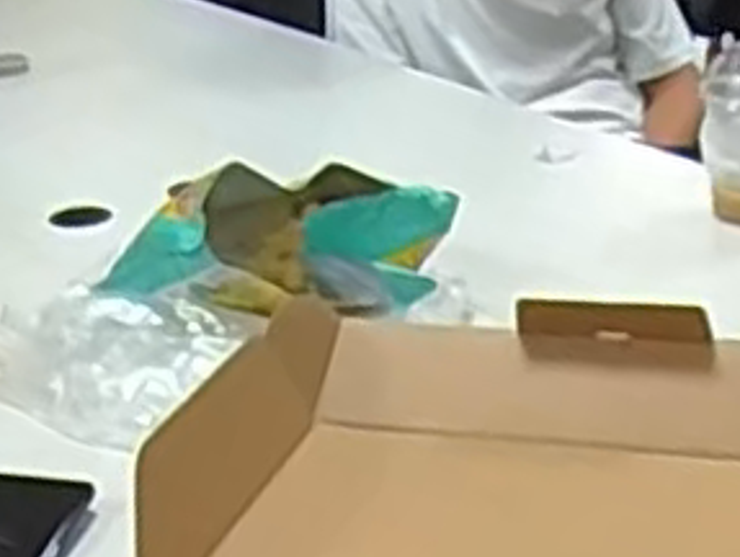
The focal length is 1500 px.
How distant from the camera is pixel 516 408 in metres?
0.86

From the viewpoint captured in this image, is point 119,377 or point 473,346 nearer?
point 473,346

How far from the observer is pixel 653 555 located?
0.73 meters

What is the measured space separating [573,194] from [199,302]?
0.47 m

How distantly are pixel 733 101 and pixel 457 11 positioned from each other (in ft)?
2.39

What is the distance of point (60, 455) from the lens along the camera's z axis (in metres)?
0.98

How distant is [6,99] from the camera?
5.968ft

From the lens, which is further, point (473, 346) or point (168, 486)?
point (473, 346)

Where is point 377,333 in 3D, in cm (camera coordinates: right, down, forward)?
(0.4, 3.3, 89.3)

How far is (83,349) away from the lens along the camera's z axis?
1.02 meters

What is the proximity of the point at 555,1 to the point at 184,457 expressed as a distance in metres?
1.44

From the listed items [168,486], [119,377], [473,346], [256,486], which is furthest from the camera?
[119,377]

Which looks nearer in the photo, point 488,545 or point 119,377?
point 488,545

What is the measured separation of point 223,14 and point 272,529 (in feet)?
4.48

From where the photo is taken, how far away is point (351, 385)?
88.2 centimetres

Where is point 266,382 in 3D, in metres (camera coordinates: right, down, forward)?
(-0.056, 0.056, 0.806)

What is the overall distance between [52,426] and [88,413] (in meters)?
0.03

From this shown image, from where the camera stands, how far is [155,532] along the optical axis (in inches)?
26.73

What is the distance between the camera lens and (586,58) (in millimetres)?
2011

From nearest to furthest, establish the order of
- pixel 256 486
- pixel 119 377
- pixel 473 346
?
pixel 256 486 < pixel 473 346 < pixel 119 377

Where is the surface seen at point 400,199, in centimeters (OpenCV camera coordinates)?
(2.4, -6.0, 114.7)

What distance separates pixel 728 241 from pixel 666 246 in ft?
0.18

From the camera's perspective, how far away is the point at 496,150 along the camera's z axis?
152.5 centimetres
